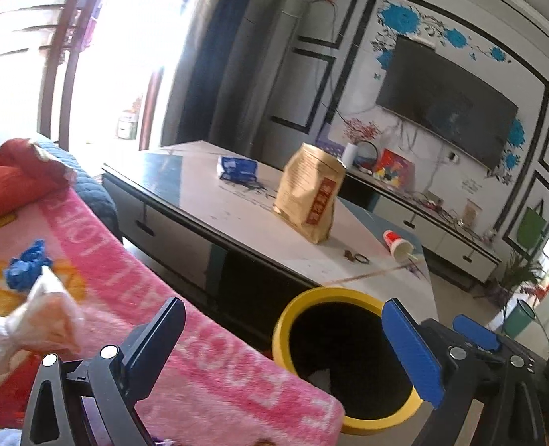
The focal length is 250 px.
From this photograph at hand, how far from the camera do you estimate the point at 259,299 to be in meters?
0.65

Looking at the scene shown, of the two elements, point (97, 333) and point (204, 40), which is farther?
point (204, 40)

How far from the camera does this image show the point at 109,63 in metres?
1.51

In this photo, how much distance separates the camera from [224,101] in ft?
6.29

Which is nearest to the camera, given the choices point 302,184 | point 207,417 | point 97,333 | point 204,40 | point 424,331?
point 424,331

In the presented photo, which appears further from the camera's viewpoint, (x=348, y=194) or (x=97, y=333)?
(x=348, y=194)

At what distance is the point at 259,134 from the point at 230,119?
305mm

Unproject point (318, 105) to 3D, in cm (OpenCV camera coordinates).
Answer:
(39.7, -110.5, 208.0)

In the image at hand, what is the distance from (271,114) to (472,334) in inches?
92.21

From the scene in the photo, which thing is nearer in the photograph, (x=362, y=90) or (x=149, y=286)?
(x=149, y=286)

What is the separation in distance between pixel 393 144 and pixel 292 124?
972 mm

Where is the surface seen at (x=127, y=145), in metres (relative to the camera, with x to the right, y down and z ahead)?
(-1.614, -0.869, 2.253)

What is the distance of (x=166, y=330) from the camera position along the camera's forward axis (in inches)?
3.39

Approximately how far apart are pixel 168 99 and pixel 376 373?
5.997 feet

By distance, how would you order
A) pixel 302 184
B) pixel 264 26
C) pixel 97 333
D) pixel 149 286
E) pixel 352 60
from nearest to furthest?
pixel 97 333
pixel 149 286
pixel 302 184
pixel 264 26
pixel 352 60

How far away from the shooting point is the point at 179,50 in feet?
4.12

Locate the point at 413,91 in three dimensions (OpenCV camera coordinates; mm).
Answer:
(1155, -1131, 1610)

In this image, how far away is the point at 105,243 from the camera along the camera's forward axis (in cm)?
27.9

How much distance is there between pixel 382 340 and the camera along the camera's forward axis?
401 millimetres

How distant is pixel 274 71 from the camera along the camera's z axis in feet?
5.94

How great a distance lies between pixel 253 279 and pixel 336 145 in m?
1.76

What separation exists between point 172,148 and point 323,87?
1.57 m

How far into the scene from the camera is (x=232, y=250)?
0.63 meters
